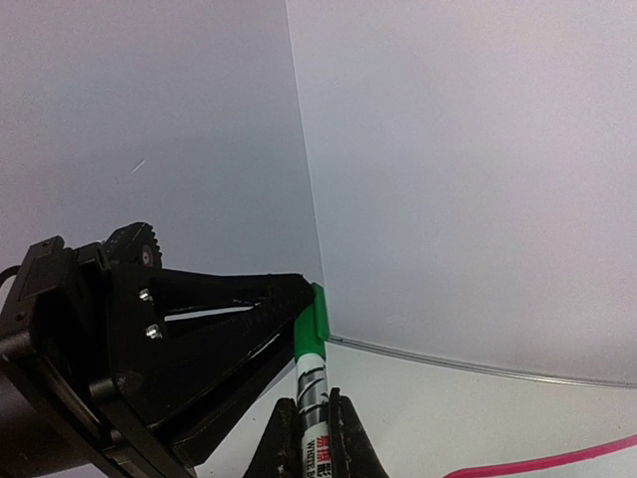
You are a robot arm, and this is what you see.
<question>Compute the depth of the point at column 397, row 147 in camera coordinates.</question>
<answer>around 0.589 meters</answer>
<question>Find out if the green whiteboard marker located at column 313, row 382 is farther than 0.17 meters from the camera</question>
<answer>no</answer>
<question>How far off is the point at column 529, row 155 from whoever took this picture?</question>
<answer>around 0.459 meters</answer>
<question>distance from the point at column 278, row 369 to the point at column 367, row 222?</question>
<answer>around 0.573 meters</answer>
<question>What is the distance between the camera and the point at column 278, row 369?</question>
<answer>around 0.120 meters</answer>
<question>Of the point at column 471, row 19 and the point at column 367, row 222, which is a longer way from the camera?</question>
<answer>the point at column 367, row 222</answer>
